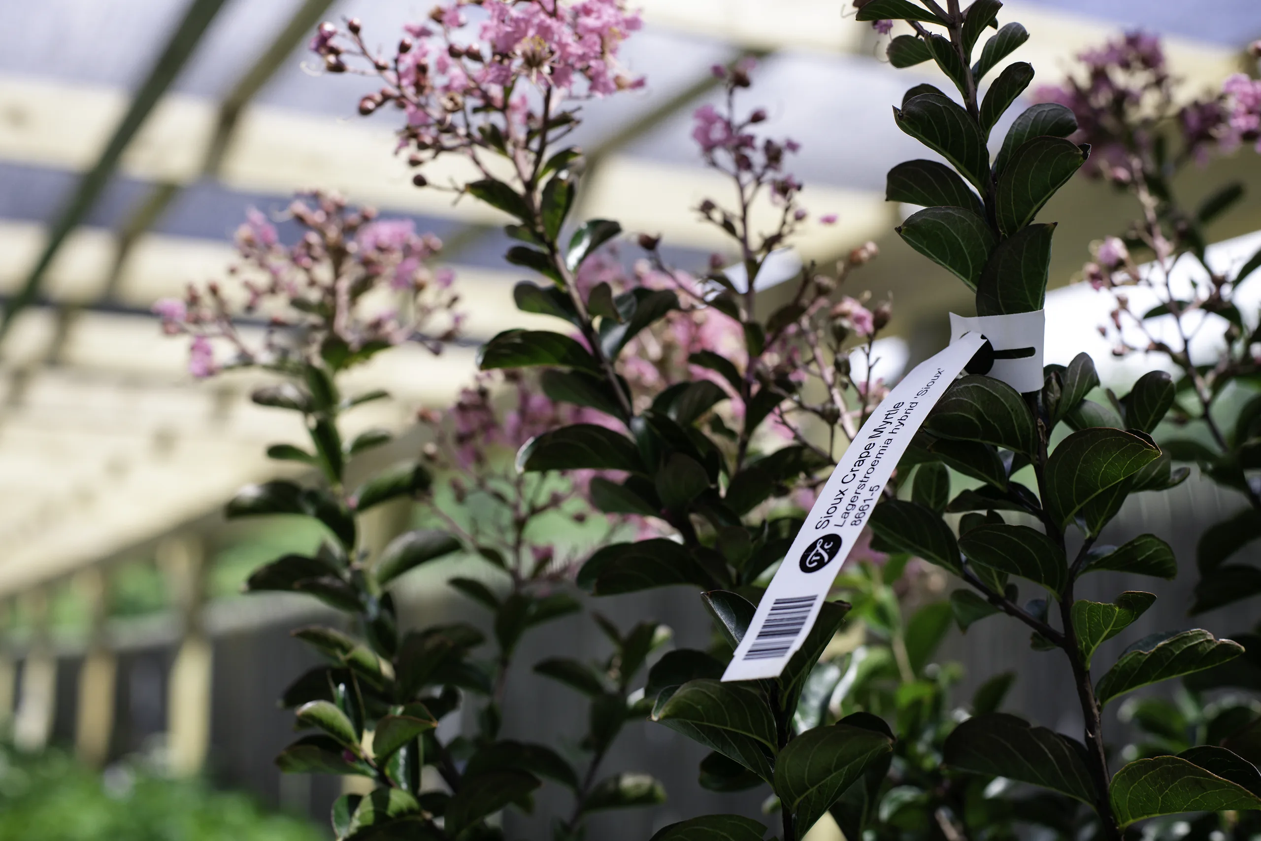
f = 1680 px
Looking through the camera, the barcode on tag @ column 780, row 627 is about 0.502 m away.
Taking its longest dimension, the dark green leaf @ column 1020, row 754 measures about 0.055 m.
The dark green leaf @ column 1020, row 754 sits 0.632 m from the camera.
